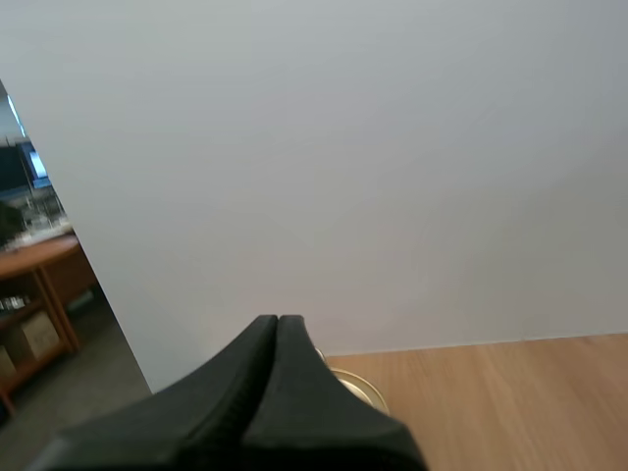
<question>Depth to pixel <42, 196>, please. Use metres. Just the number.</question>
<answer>3.21</answer>
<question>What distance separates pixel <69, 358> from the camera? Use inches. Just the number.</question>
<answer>89</answer>
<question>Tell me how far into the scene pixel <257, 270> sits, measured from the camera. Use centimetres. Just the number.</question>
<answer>53</answer>
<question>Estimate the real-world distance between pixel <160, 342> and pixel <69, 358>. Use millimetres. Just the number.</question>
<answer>2141</answer>
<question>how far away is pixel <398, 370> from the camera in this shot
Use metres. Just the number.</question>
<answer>0.51</answer>
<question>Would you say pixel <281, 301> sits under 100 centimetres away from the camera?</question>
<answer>Yes.</answer>
